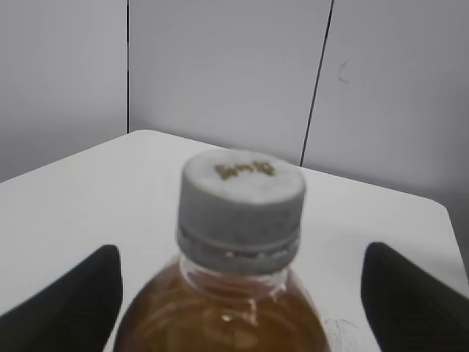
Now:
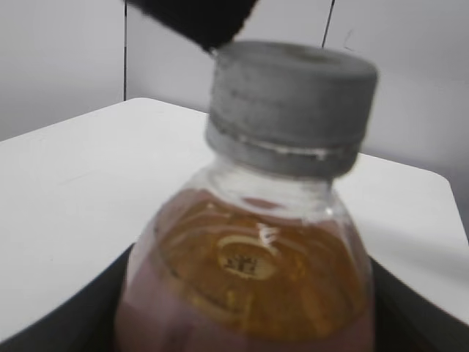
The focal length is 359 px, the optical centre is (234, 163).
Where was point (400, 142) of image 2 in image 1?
[397, 170]
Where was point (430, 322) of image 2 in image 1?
on the gripper
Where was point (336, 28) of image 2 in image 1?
[331, 60]
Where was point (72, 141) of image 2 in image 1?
[76, 173]
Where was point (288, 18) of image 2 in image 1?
[284, 51]
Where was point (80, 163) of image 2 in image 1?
[82, 196]
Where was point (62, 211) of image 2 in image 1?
[64, 246]
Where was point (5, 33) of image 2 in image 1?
[12, 70]
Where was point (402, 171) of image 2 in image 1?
[399, 198]
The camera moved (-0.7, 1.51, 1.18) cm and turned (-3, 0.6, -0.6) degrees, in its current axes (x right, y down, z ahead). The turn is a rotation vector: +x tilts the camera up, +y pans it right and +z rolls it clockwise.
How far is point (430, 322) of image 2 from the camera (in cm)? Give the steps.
In image 1: it moves with the camera, so can't triangulate
Estimated depth ~ 7.0 cm
